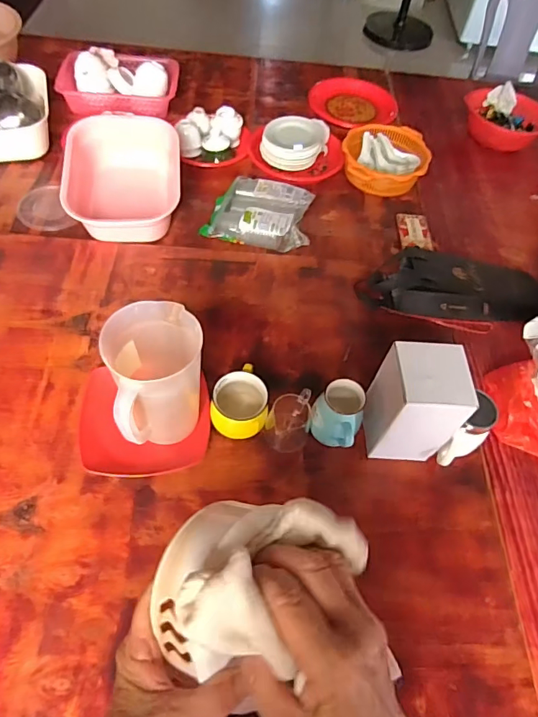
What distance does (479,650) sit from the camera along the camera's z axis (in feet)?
2.16

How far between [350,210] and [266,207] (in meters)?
0.23

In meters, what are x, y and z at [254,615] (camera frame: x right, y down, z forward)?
(-0.008, 0.136, 0.253)

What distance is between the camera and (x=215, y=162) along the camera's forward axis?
1.24 metres

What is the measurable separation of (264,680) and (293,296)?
79.9cm

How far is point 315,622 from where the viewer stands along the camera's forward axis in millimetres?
251

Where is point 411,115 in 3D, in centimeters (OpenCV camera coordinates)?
(43.4, -73.9, 145.3)

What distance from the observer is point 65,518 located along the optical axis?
0.72 m

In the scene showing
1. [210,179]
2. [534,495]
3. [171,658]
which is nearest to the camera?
[171,658]

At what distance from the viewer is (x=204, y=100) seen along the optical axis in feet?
4.66

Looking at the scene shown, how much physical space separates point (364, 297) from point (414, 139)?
519 millimetres

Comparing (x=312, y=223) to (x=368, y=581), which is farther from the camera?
(x=312, y=223)

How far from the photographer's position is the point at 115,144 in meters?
1.06

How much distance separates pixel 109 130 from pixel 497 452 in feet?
3.38

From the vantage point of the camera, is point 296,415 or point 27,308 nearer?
point 296,415

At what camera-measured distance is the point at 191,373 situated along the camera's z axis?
661 millimetres

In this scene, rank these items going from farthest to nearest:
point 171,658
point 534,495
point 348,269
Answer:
point 348,269, point 534,495, point 171,658

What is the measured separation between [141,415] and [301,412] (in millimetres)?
263

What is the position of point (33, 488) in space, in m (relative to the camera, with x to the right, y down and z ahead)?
(-0.363, 0.201, 0.737)

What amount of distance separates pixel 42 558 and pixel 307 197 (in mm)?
871

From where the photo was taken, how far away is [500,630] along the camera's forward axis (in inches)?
26.67

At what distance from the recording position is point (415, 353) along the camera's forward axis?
0.69 meters

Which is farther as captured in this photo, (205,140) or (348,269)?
(205,140)
